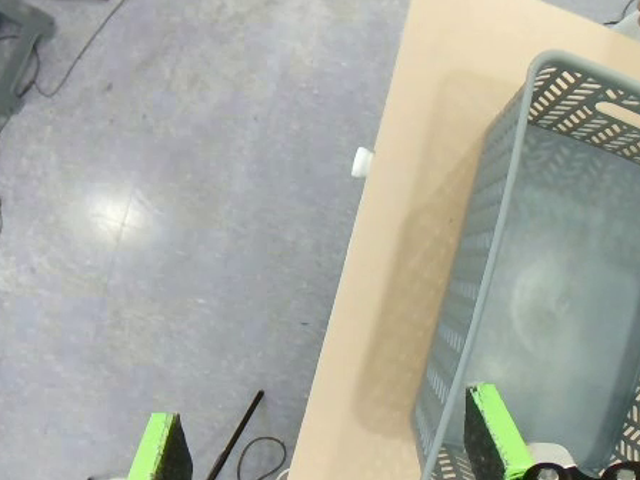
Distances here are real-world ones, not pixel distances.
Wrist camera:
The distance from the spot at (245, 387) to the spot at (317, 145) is 652 millimeters.
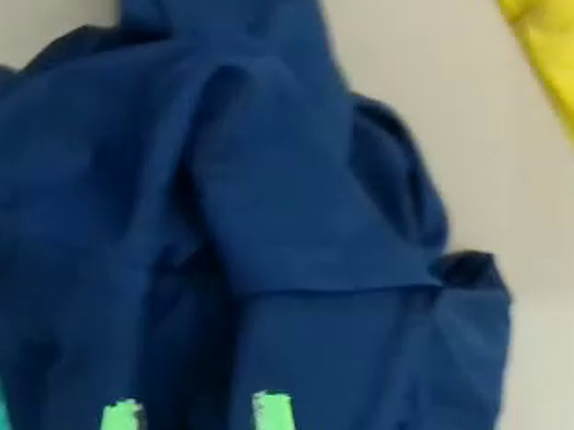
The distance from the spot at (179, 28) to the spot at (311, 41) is 65 millimeters.
